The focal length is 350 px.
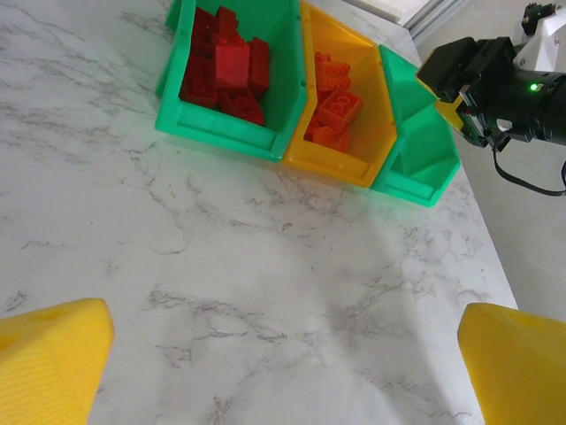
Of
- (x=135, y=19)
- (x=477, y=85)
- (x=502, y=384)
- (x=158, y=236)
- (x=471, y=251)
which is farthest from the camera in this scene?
(x=471, y=251)

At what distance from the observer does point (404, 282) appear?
0.42 metres

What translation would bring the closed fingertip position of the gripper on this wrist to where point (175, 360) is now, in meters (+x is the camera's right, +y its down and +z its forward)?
(-0.080, 0.081, 0.160)

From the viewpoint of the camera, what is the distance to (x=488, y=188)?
0.64 m

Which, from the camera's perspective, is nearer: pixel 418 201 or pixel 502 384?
pixel 502 384

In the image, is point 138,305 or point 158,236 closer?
point 138,305

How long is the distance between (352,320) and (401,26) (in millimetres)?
659

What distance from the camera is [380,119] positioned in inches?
15.51

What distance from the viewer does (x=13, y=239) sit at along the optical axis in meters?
0.23

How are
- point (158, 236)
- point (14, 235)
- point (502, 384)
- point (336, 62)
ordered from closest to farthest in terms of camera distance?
point (502, 384) < point (14, 235) < point (158, 236) < point (336, 62)

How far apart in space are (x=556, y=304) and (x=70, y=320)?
2.302ft

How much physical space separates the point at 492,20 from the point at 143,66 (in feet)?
2.08

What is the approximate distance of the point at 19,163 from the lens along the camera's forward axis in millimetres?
244

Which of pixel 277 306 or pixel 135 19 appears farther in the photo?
pixel 135 19

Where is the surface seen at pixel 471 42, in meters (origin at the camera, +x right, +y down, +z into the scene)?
(0.187, -0.165, 0.337)

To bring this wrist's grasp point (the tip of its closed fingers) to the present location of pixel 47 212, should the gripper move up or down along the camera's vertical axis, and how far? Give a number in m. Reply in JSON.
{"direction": "up", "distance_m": 0.029}

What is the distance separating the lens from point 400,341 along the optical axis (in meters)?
0.39

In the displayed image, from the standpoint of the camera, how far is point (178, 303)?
0.886 feet

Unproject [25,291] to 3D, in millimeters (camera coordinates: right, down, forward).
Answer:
(-165, 52, 221)

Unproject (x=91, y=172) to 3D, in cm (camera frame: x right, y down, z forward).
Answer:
(-14.9, -3.0, 26.9)

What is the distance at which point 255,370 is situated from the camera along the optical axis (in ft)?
0.93

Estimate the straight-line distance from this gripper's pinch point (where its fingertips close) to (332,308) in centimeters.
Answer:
26.8

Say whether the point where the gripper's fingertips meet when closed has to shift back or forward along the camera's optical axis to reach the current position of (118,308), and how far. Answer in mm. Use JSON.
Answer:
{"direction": "forward", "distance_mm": 152}

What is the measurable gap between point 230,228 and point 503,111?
273 mm

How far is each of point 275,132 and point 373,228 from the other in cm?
18.3

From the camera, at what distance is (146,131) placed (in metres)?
0.31

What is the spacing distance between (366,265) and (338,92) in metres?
0.20
